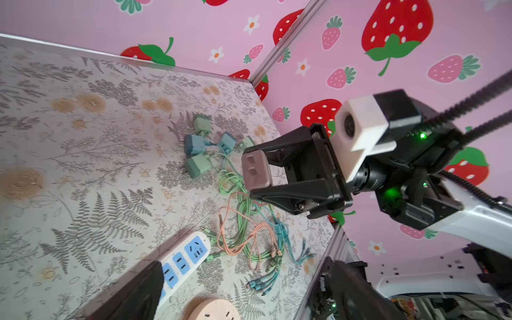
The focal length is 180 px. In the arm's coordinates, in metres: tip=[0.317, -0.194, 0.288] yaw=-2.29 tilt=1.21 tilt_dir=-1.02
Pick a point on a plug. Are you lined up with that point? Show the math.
Plug: at (256, 171)
Where the gripper would land if lowered straight down: (134, 298)
Offset right in the image ≈ 0.037 m
Offset up in the image ≈ 0.094 m
Image right, in the arm's axes = (cos(yaw), sin(yaw)) = (cos(-2.29), sin(-2.29)) = (-0.659, -0.752)
Image up, in the arm's axes = (-sin(yaw), cos(yaw)) = (0.752, -0.659)
Move = offset right * image right + offset up * image up = 0.037 * (-0.659, -0.752) + 0.094 * (0.752, -0.659) = (0.046, -0.090) m
Target = tip + move = (0.317, -0.194) + (0.046, -0.090) = (0.363, -0.284) m
Length of the move = sqrt(0.046^2 + (-0.090)^2) = 0.101 m
Lined up (within 0.02 m)? 0.101 >= 0.02, so no
